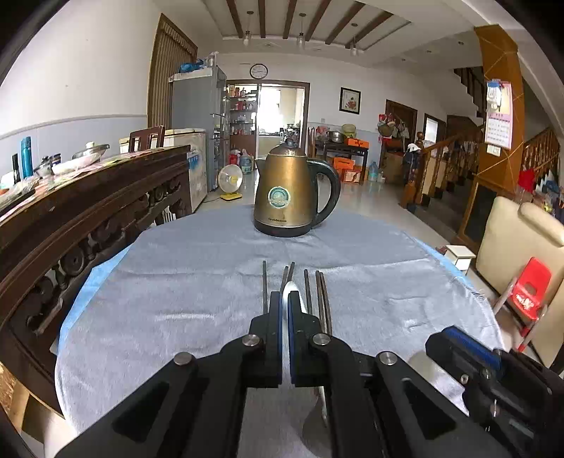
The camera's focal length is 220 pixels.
How far into the scene is the surface at (275, 182), counting from the camera (inches)? Format: JSON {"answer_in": 19.0}
How far into the scene is the surface at (387, 113), counting from the camera (inches)? Format: JSON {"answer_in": 151.8}
How far into the scene is the surface at (349, 358), counting from the camera (inches)? Format: JSON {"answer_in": 2.7}
How far into the scene is the surface at (190, 104), counting from the camera (inches)? Format: JSON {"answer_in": 87.4}
How far into the scene is the surface at (242, 272), counting from the camera (inches)? Format: JSON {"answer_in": 15.4}
How far into the scene is the surface at (171, 86), counting from the camera (inches)? Format: JSON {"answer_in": 81.3}
Camera-to-surface at (320, 227) range (inches)? Format: JSON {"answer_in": 23.1}
Kindly provide the distance between the surface at (387, 113) and the surface at (275, 182). Use inches. Format: JSON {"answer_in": 197.4}
